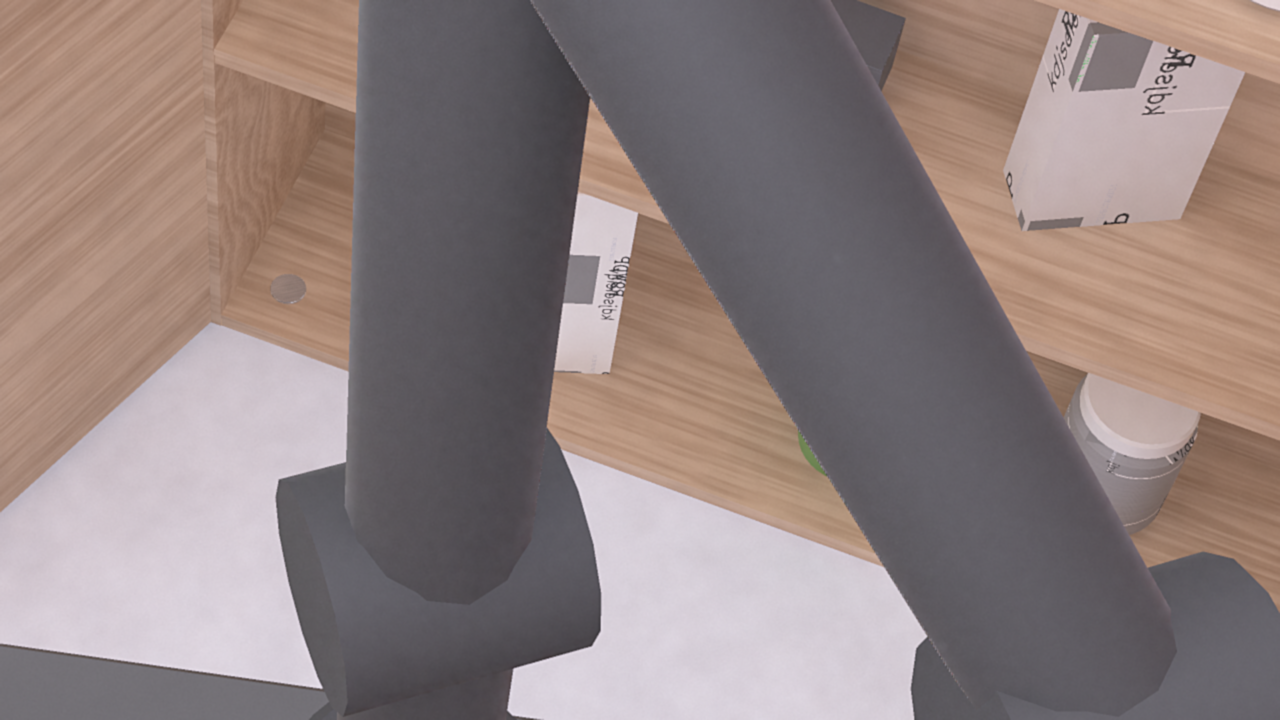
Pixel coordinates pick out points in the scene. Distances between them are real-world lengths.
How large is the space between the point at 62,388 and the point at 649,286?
1.267ft

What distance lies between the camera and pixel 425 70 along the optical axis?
48.0 cm

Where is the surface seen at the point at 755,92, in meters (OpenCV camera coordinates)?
(0.019, -0.043, 0.454)

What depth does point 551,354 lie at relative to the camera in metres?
0.57

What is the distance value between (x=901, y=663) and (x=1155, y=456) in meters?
0.20

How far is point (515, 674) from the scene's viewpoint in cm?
166.4

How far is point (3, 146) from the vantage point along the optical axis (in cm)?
144.1

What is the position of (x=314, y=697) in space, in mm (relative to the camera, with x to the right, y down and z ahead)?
(-92, 96, 801)

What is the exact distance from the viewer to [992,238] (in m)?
1.54

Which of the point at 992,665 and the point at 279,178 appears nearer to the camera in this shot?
the point at 992,665

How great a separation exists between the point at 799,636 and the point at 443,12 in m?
1.26

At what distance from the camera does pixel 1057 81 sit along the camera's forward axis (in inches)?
57.83

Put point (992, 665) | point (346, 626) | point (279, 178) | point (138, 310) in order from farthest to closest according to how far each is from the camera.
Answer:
point (279, 178) > point (138, 310) > point (346, 626) > point (992, 665)

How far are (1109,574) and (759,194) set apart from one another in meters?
0.11

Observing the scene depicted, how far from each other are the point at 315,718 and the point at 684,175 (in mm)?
337

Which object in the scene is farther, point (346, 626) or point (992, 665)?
point (346, 626)

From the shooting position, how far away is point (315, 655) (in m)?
0.66

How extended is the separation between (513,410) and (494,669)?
3.85 inches

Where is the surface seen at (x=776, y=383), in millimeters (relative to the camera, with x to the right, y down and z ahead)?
(24, 4, 496)

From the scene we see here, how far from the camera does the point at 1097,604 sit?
51.8 cm

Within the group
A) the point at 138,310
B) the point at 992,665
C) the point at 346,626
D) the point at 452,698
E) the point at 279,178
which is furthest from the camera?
the point at 279,178

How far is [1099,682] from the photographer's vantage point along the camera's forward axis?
0.52 meters
